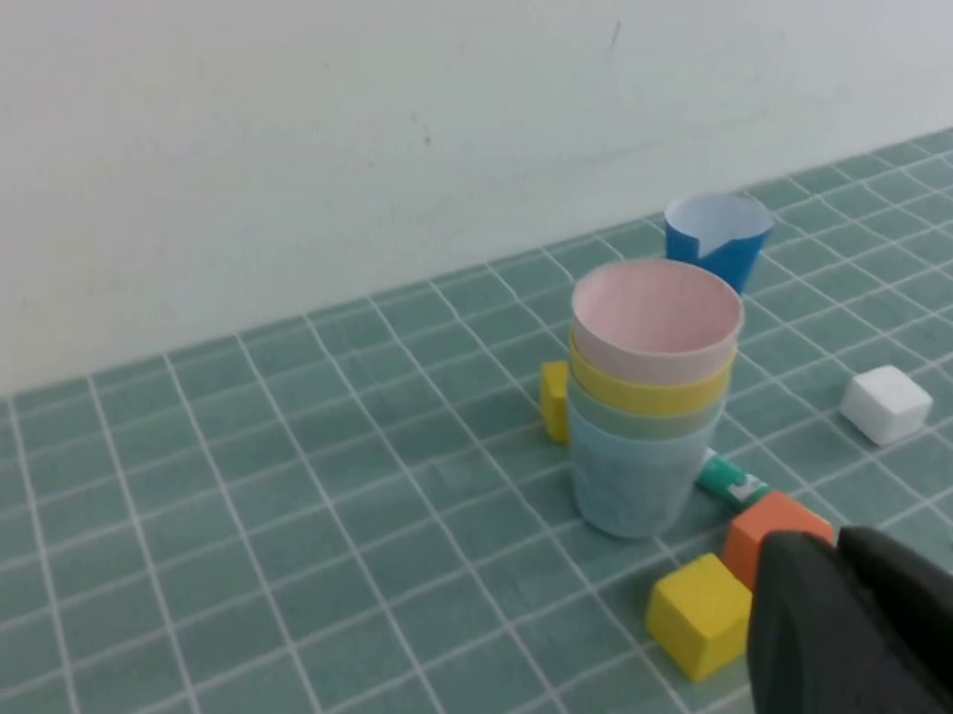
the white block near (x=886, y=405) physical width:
4.8 cm.
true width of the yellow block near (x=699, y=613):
4.7 cm.
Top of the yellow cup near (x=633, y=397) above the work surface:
11.3 cm.
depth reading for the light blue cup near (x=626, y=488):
44.8 cm.
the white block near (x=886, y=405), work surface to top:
3.3 cm.
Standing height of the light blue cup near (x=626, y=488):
8.2 cm.
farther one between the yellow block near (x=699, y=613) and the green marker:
The green marker.
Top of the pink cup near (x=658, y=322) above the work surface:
13.5 cm.
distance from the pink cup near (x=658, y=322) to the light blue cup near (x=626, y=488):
8.5 cm.
